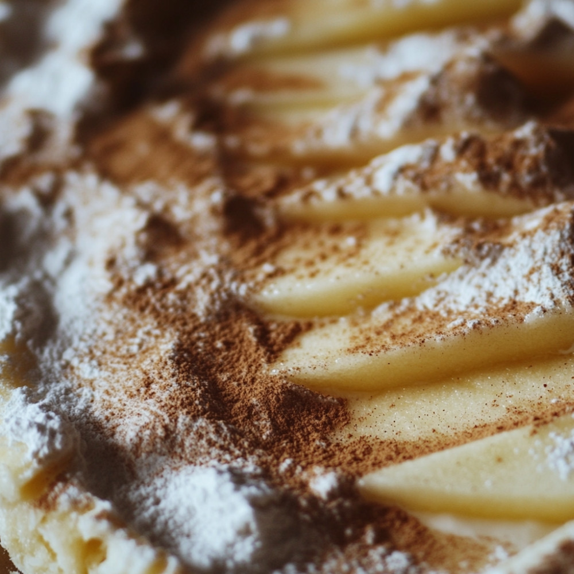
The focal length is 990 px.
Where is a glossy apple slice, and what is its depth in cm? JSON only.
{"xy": [356, 267], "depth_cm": 15.0}
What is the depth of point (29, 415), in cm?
13.4
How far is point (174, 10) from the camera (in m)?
0.22
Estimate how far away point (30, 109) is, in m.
0.19
